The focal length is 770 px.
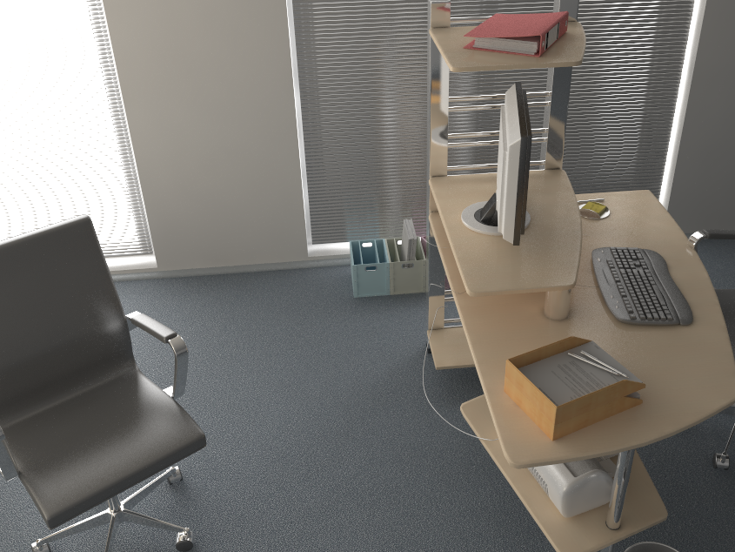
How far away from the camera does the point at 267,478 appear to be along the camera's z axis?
2933 mm

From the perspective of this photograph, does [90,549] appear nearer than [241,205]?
Yes

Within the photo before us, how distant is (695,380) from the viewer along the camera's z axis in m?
2.20

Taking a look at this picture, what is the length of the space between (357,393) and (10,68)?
2273mm

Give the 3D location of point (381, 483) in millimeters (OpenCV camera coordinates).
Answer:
(53, 771, 2886)

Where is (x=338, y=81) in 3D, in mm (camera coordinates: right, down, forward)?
(-140, -951, 3760)

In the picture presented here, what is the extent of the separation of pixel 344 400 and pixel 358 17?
177 cm

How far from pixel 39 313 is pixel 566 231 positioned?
1743 millimetres

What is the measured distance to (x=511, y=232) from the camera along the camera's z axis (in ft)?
8.09

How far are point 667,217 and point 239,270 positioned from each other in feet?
7.26

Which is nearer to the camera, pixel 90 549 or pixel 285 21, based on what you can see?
pixel 90 549

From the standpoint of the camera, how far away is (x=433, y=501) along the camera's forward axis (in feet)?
9.19

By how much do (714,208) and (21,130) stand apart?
3.66 metres

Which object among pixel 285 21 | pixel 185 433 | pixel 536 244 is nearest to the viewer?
pixel 185 433

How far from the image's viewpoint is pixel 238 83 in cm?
366

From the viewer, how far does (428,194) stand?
123 inches

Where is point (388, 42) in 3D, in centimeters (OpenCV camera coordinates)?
(10, -112, 368)

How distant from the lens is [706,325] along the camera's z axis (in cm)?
242

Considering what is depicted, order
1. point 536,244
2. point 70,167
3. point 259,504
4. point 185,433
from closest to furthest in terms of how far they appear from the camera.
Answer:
point 185,433, point 536,244, point 259,504, point 70,167

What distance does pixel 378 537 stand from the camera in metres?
2.68

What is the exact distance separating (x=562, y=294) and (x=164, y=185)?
227 cm

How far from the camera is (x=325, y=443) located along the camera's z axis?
3.07m
